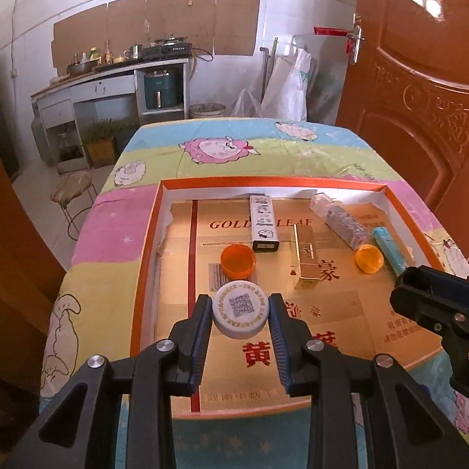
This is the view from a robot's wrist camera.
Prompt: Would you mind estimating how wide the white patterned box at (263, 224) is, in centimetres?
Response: Approximately 2.5 centimetres

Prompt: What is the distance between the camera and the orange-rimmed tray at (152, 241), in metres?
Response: Approximately 0.201 metres

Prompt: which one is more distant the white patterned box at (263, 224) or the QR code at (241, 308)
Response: The white patterned box

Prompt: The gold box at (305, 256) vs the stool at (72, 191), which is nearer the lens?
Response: The gold box

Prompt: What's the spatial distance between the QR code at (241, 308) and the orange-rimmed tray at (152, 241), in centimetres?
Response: Approximately 12.4 centimetres

